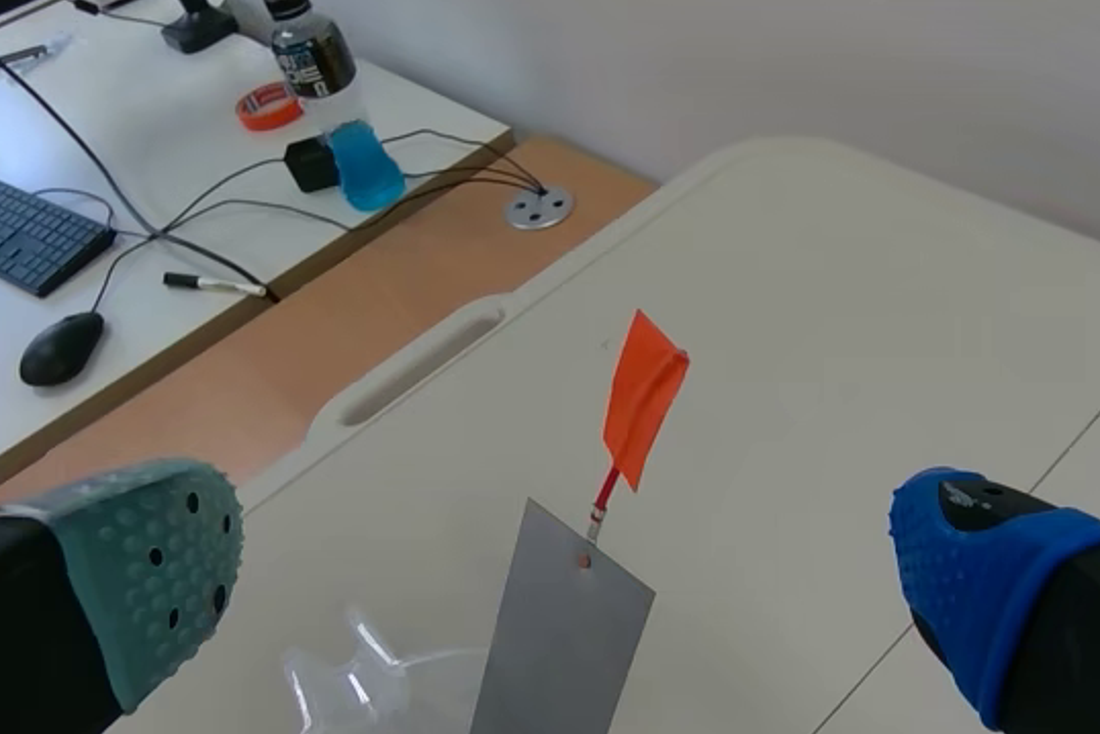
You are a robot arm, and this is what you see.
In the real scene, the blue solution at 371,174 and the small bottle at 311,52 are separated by 14.6 cm, point to point.
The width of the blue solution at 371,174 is 5.9 cm.
